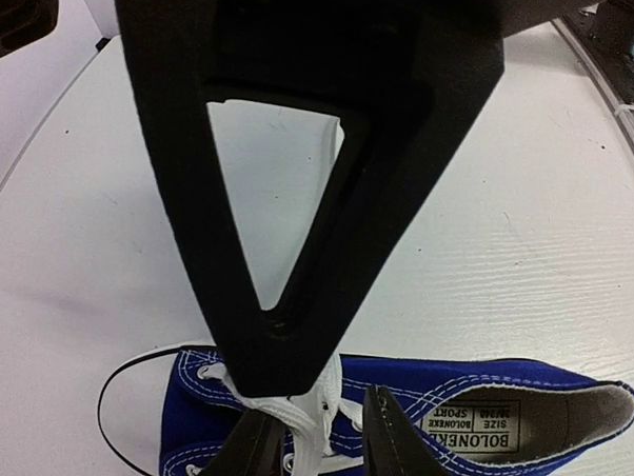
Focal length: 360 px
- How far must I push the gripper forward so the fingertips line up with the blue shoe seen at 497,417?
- 24 mm.
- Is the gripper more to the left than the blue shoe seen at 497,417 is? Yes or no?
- Yes.
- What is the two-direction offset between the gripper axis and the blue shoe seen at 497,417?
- 82 mm right, then 62 mm down.
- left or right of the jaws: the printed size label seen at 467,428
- Right.
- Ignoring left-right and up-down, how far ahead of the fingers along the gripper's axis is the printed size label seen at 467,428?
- 24 mm.
